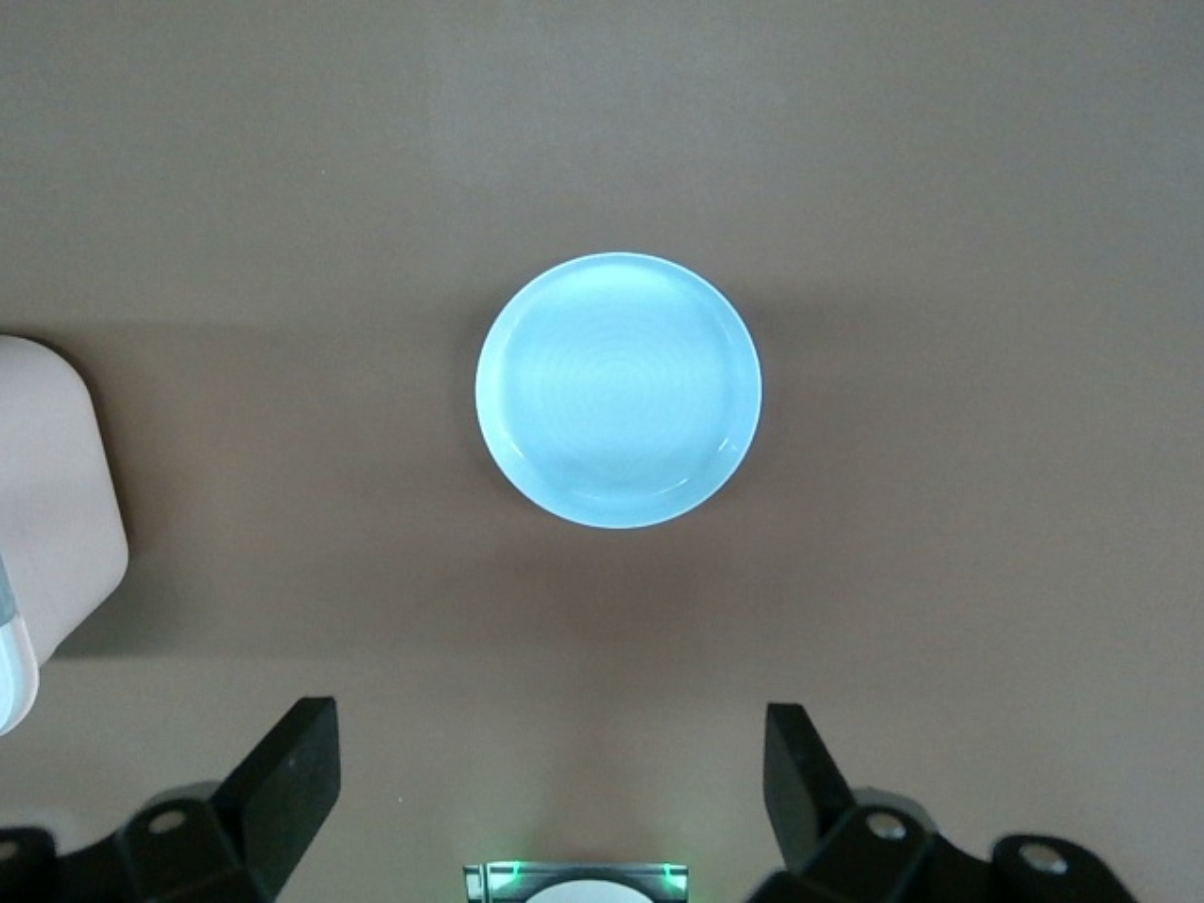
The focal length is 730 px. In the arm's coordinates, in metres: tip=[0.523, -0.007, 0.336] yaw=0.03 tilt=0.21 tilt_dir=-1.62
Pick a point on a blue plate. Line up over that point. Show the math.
Blue plate: pixel (619, 392)
Where the gripper would land: (593, 383)
Error right in the picture ≈ 0.017 m
Error up in the picture ≈ -0.007 m
Picture right, in the arm's axes = (cos(yaw), sin(yaw)) = (cos(0.03), sin(0.03)) = (1.000, 0.030)
Picture up, in the arm's axes = (-sin(yaw), cos(yaw)) = (-0.030, 1.000)
Move = error right · picture right + error up · picture up = 0.017 · (1.000, 0.030) + (-0.007) · (-0.030, 1.000) = (0.017, -0.006) m
Target = tip + move = (0.523, -0.007) + (0.017, -0.006) = (0.540, -0.013) m
Distance to move = √(0.017² + (-0.006)²) = 0.018 m
Lined up before the move (within 0.02 m)? 0.018 < 0.02, so yes
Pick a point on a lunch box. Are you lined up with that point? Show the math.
Lunch box: pixel (47, 508)
Where the gripper would land: (593, 383)
Error right in the picture ≈ -0.321 m
Error up in the picture ≈ -0.053 m
Picture right, in the arm's axes = (cos(yaw), sin(yaw)) = (cos(0.03), sin(0.03)) = (1.000, 0.030)
Picture up, in the arm's axes = (-sin(yaw), cos(yaw)) = (-0.030, 1.000)
Move = error right · picture right + error up · picture up = -0.321 · (1.000, 0.030) + (-0.053) · (-0.030, 1.000) = (-0.319, -0.063) m
Target = tip + move = (0.523, -0.007) + (-0.319, -0.063) = (0.204, -0.070) m
Distance to move = √((-0.319)² + (-0.063)²) = 0.325 m
Lined up (within 0.02 m)? 0.325 ≥ 0.02, so no
